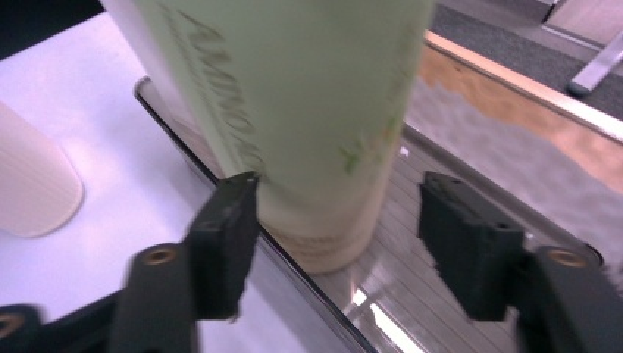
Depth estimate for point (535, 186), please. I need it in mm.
That's 200 mm.
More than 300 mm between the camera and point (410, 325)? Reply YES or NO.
NO
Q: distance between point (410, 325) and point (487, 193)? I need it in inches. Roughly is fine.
Just about 4 in.
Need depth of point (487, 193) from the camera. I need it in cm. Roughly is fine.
The camera is 22 cm from point (487, 193).
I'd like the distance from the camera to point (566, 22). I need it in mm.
It's about 1276 mm away.
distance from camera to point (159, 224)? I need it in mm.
Close to 227 mm.
